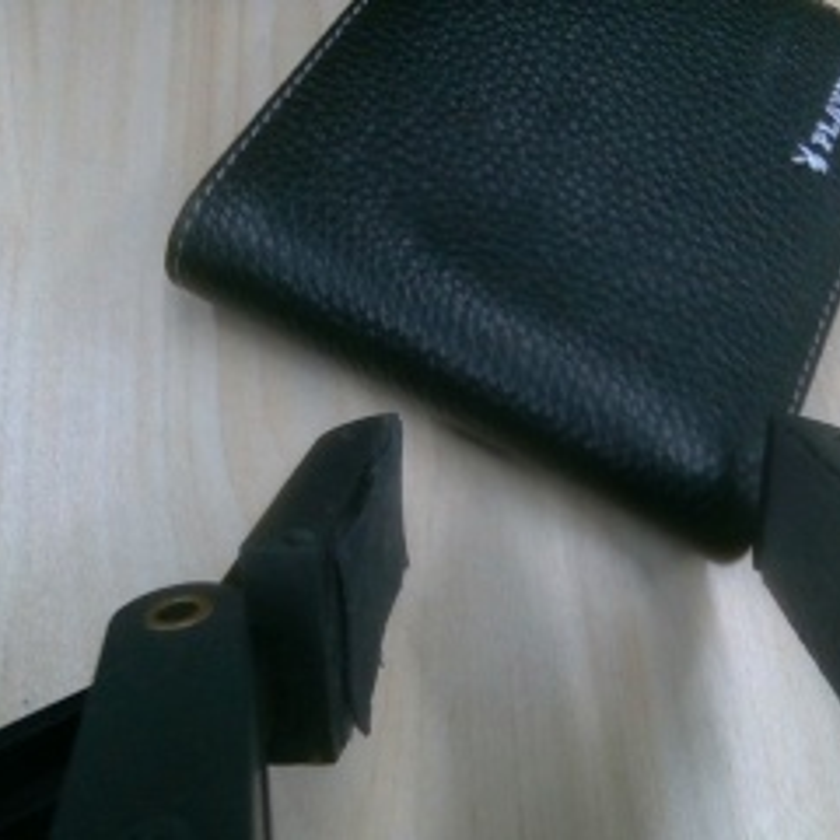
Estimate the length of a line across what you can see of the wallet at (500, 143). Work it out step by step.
True size ≈ 9.8 cm
Opposite edges: (315, 49), (830, 310)
Size in pixels = √((830 - 315)² + (310 - 49)²) = 577 px
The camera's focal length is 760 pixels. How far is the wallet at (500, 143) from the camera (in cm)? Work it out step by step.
Depth = focal length × true size / size in pixels = 760 × 9.8 / 577 = 12.9 cm
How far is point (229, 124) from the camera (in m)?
0.136
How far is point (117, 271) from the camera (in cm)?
12.6
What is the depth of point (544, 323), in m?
0.118
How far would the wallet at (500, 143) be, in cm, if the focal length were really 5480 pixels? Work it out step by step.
Depth = focal length × true size / size in pixels = 5480 × 9.8 / 577 = 93.1 cm
